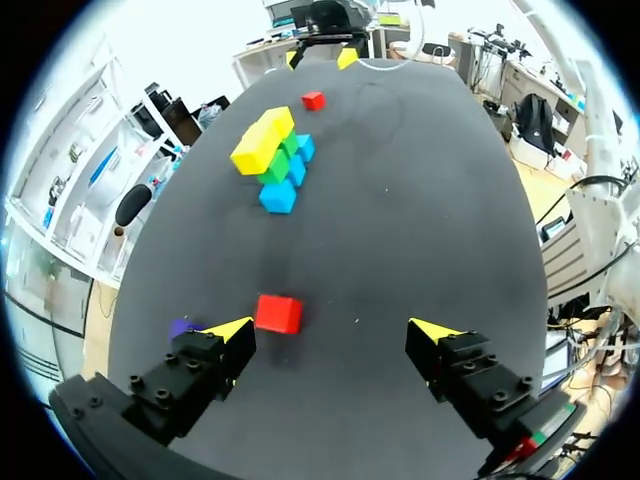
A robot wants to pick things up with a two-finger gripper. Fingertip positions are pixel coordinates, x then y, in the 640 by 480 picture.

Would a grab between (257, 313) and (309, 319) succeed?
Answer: Yes

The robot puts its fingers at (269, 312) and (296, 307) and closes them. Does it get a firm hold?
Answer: No

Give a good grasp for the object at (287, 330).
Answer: [[269, 282], [302, 353]]

